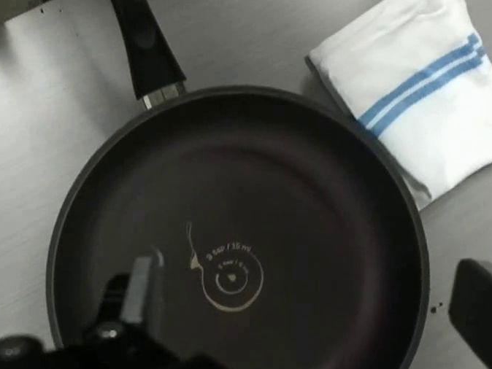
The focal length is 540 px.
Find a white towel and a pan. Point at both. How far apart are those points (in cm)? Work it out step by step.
White towel: pixel (402, 67), depth ≈ 47.8 cm
Pan: pixel (243, 187), depth ≈ 47.8 cm
Gap in the image plane ≈ 17.8 cm
Depth gap = 47.8 - 47.8 = 0.0 cm
Distance = sqrt(gap in the image plane^2 + depth gap^2) = sqrt(17.8^2 + 0.0^2) = 17.8 cm
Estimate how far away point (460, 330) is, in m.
0.16
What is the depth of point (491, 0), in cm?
50.6
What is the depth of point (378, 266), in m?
0.48
